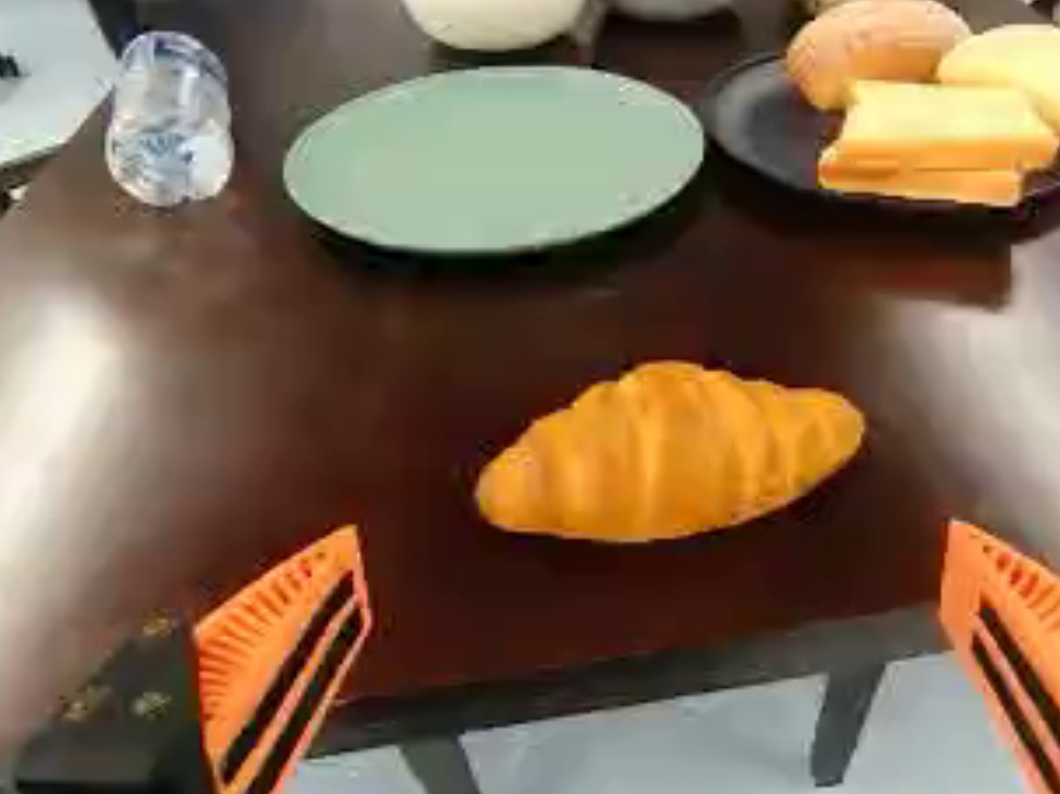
Operator: If the camera photo were rotated 180 degrees, which side of the bottle at (166,134) would the croissant appear on: left or right? Answer in JSON.
Robot: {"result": "left"}
Operator: In a swap of the bottle at (166,134) and the croissant, is the bottle at (166,134)'s trip across the image toward the right or left? Answer in JSON.
Robot: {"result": "right"}
